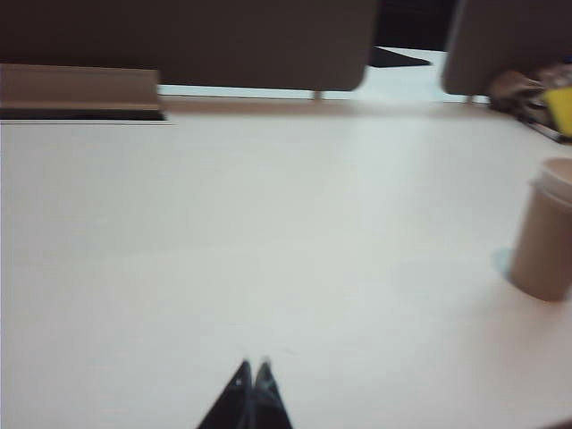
From where this photo was taken, how far away is the surface at (356, 180)? (Unit: m) No need to be exact. approximately 0.54 m
From where this photo was taken, how far away is the surface at (535, 390)? (Unit: m) No need to be exact. approximately 0.28 m
From where this photo was taken, how far away is the surface at (238, 355)? (Unit: m) No need to be exact. approximately 0.28 m
From where this photo was taken, how far away is the surface at (445, 268)? (Unit: m) No need to be exact. approximately 0.39 m
From where this photo was taken, how far away is the surface at (249, 333)? (Unit: m) No need to be exact. approximately 0.29 m
From where this photo was taken, how far away is the surface at (306, 102)? (Unit: m) No need to be exact. approximately 0.82 m
Depth reading at the surface at (354, 317)? (Unit: m) No need to be exact. approximately 0.32 m
Say how far the surface at (354, 317) is from the surface at (238, 355). (Unit: m) No need to be exact. approximately 0.10 m
